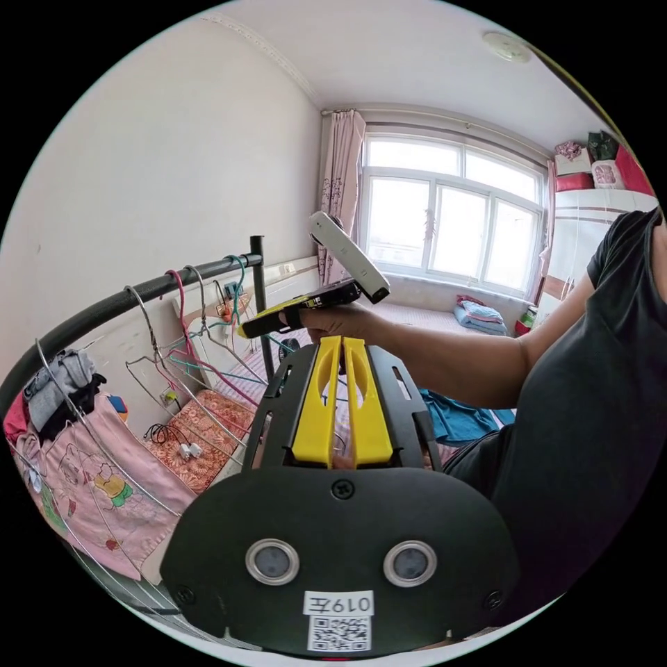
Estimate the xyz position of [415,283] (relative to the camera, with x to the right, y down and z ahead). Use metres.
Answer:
(1.416, -0.994, 3.216)

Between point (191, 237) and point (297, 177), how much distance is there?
1911 mm

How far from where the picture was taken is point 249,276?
1728 millimetres

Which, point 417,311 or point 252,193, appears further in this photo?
point 417,311

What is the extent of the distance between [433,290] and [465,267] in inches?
36.33

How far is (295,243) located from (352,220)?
1014mm

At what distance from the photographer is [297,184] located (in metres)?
2.269

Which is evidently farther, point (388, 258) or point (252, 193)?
point (388, 258)

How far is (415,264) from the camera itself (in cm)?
339.4

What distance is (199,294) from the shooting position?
51.56 inches

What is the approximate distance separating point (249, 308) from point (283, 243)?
44.85 inches

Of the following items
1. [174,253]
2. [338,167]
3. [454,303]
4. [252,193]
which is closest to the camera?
[174,253]

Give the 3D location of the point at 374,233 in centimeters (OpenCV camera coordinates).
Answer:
(74.1, -199.6, 335.9)

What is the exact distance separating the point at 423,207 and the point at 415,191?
0.332 meters

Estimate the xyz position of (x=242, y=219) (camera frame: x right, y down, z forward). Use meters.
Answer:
(-0.950, -1.219, 1.638)

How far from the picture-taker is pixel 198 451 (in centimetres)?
101.1

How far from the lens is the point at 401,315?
2.981 m

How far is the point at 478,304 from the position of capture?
2.744m

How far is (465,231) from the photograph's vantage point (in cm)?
283.8

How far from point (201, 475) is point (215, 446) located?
0.791 ft

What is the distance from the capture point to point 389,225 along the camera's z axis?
320.5 cm

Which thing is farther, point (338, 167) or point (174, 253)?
point (338, 167)

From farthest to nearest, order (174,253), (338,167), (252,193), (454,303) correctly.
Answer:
(454,303)
(338,167)
(252,193)
(174,253)
